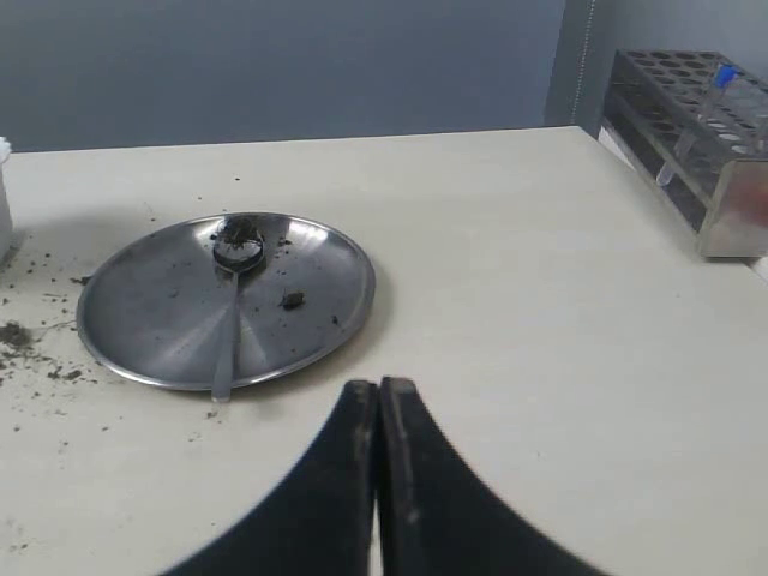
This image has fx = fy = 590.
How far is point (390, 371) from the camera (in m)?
0.382
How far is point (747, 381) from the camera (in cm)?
37.8
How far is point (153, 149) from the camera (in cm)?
65.9
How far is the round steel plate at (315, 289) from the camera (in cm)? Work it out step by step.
Actual size ≈ 19.9 cm
Opposite edges: (89, 351), (362, 251)
Size in pixels = √((362 - 89)² + (351 - 251)²) = 291 px
Distance = focal length · actual size / size in pixels = 590 · 19.9 / 291 = 40.3 cm
